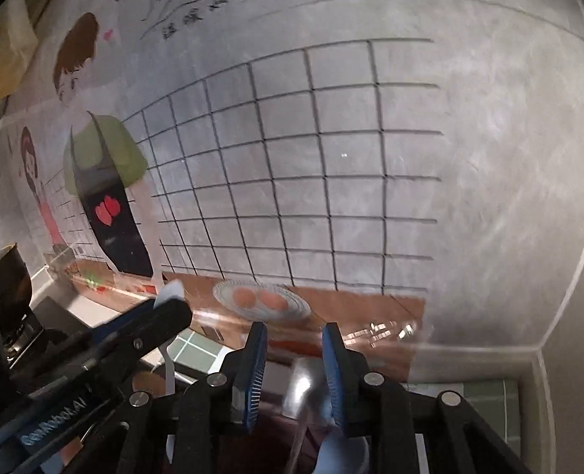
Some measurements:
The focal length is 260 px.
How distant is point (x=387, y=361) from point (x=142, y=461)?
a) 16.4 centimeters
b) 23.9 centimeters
b
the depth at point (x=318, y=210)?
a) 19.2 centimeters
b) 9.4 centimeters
a
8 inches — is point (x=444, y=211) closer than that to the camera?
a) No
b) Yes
b
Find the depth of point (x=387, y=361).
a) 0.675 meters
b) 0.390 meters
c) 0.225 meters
c
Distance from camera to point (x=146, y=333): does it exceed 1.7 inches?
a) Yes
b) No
a
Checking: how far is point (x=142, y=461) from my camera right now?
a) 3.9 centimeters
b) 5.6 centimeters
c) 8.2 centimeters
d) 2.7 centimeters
a
